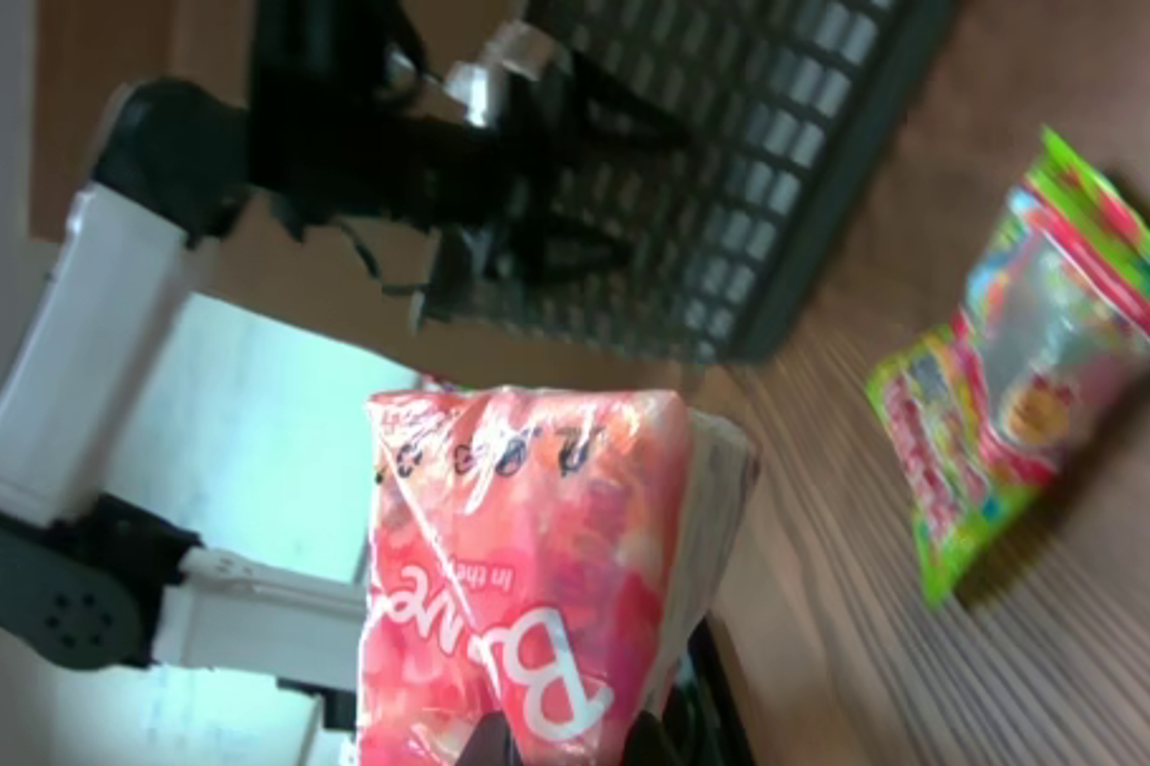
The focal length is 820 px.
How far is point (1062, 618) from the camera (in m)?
0.322
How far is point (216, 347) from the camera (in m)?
2.534
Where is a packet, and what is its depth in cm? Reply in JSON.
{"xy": [1093, 307], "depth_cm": 31.1}
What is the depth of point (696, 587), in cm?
10.9
